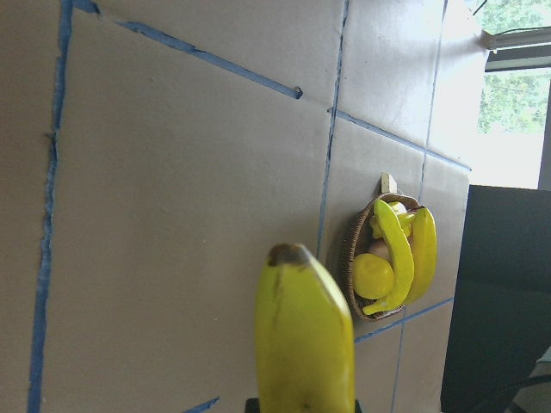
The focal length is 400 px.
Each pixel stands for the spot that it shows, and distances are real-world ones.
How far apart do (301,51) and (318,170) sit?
161 mm

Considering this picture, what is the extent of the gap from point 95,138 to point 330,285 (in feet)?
0.894

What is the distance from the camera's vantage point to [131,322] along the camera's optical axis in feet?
1.231

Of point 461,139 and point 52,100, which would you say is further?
point 461,139

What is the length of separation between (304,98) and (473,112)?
2.371ft

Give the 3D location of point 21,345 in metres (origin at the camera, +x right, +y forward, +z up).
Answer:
(-0.195, 0.307, -0.105)

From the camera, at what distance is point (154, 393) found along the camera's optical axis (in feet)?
1.328

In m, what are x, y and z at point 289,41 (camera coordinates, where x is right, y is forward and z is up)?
(0.017, 0.492, 0.205)

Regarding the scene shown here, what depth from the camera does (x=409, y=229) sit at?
65.7cm

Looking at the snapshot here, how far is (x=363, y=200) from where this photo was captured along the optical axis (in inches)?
26.59

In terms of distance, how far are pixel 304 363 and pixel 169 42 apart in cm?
33.0

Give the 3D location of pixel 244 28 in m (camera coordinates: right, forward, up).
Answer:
(-0.034, 0.436, 0.196)

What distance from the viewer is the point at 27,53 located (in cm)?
28.6

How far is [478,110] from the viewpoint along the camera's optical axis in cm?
109.1

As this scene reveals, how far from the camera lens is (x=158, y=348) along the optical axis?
1.319 ft

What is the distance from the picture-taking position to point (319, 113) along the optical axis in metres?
0.556

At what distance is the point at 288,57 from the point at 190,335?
348 millimetres

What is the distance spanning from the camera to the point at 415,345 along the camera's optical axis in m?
0.934

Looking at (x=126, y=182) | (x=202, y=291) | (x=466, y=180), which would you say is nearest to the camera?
(x=126, y=182)

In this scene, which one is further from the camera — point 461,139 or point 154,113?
point 461,139

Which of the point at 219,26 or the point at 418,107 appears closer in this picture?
the point at 219,26

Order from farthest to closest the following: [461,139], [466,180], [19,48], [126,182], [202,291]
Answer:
[466,180] > [461,139] > [202,291] > [126,182] > [19,48]

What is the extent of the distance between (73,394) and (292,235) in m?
0.306
